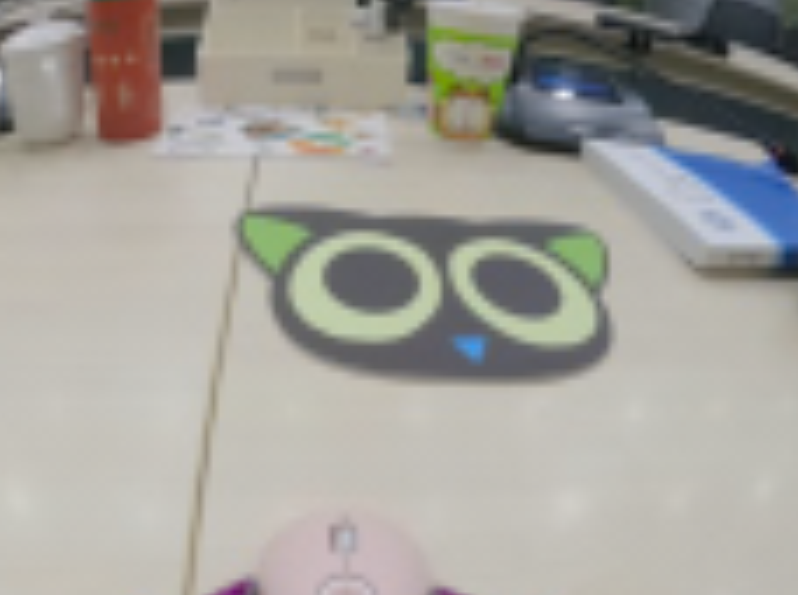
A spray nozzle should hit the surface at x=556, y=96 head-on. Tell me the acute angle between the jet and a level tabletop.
69 degrees
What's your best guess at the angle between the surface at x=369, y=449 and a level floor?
0 degrees
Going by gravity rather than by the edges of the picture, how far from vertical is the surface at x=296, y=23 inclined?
56 degrees
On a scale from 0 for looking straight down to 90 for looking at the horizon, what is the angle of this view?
55 degrees
